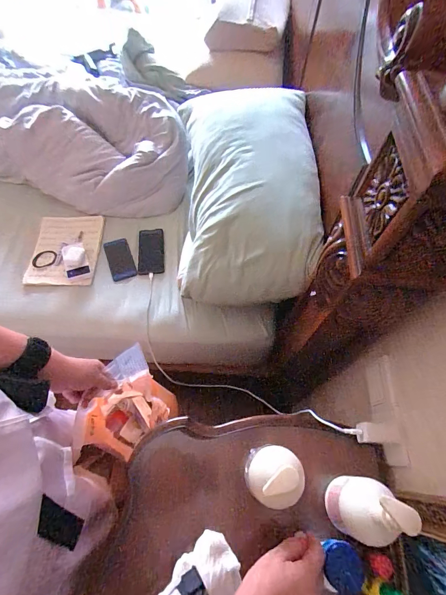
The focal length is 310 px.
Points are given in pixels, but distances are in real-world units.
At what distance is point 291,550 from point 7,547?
0.308 meters

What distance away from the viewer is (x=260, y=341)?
2.634 ft

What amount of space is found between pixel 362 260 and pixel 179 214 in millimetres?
734

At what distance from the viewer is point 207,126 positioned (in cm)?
83.3

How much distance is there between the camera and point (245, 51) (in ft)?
4.109

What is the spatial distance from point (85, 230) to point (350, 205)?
77.5 cm

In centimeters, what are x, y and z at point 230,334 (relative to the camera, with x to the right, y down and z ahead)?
(1.8, 9.4, 79.9)

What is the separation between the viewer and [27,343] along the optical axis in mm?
426

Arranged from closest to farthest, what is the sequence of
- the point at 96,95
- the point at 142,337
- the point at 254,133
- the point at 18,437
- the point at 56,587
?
the point at 18,437 → the point at 56,587 → the point at 254,133 → the point at 142,337 → the point at 96,95

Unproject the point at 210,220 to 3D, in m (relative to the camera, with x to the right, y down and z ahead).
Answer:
(-0.030, -0.179, 0.732)

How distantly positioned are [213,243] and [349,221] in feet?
1.132

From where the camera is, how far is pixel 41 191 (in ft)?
3.154

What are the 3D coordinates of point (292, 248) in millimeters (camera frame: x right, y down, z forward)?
(143, -100, 645)

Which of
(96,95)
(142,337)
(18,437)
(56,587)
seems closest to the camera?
(18,437)

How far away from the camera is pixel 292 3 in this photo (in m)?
1.362

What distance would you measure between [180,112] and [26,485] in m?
0.984

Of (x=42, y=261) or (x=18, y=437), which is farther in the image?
(x=42, y=261)

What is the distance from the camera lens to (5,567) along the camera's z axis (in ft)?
0.806

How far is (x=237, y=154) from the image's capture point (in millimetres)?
733

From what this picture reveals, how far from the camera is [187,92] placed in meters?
1.138

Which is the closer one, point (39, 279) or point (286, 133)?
point (286, 133)

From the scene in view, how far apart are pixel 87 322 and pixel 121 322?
0.293 ft

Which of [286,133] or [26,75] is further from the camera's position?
[26,75]
